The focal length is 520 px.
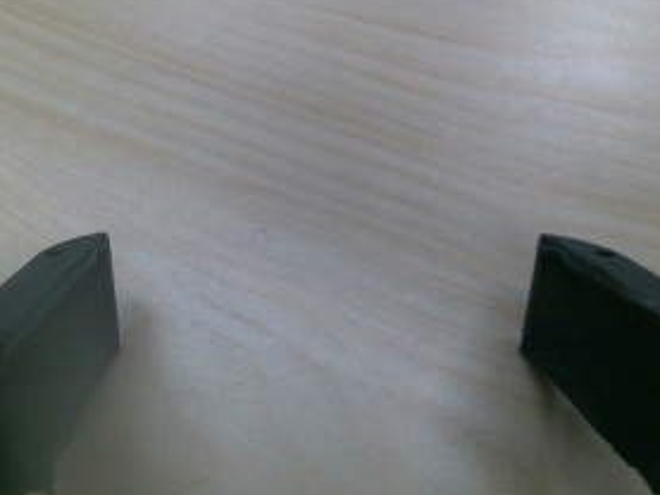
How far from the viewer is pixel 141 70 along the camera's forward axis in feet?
0.43

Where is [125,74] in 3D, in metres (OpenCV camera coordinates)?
(-0.054, -0.045, 0.129)

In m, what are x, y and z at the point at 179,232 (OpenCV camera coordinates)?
(-0.033, -0.003, 0.110)

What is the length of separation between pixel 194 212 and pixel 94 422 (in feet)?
0.15

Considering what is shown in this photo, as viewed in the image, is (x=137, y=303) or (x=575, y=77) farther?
(x=575, y=77)

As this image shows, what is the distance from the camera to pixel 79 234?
108 mm

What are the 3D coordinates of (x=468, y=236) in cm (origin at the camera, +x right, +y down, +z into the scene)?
(3.0, -0.2, 11.7)

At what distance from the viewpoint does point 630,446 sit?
7.6 centimetres

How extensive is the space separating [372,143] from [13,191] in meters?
0.09

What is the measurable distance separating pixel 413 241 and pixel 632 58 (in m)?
0.09

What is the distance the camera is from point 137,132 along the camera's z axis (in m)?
0.12

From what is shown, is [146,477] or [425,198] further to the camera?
[425,198]

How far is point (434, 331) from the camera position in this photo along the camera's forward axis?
0.11m

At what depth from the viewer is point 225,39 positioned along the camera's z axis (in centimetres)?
13.8

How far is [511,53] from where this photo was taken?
144 mm

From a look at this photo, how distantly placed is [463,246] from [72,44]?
0.375ft

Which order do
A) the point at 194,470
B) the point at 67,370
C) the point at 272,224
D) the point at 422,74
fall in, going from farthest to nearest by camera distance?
the point at 422,74 > the point at 272,224 > the point at 194,470 > the point at 67,370

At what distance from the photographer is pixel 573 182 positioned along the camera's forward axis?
12.6cm

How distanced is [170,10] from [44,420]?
119 millimetres

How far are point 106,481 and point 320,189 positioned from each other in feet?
0.24

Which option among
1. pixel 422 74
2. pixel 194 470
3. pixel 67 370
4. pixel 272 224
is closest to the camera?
pixel 67 370

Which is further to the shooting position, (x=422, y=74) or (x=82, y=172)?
(x=422, y=74)

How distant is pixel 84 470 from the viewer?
88 millimetres
